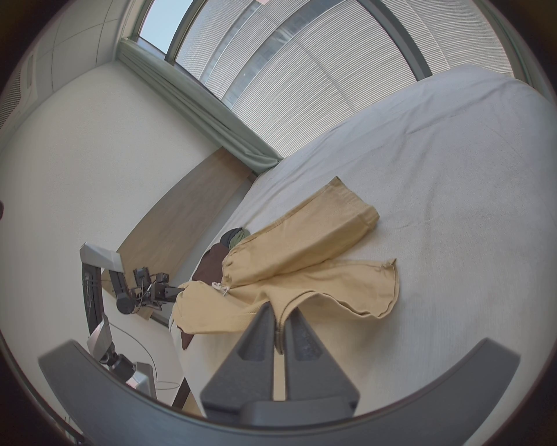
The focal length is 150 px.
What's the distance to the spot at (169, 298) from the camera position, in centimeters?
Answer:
34.1 cm
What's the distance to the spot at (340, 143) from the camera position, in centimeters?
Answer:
58.6 cm
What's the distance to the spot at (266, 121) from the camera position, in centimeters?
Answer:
112.2 cm
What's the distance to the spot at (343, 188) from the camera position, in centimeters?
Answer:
34.5 cm
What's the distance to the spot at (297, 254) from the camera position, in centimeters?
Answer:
27.0 cm
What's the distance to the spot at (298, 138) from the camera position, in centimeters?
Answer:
115.2 cm
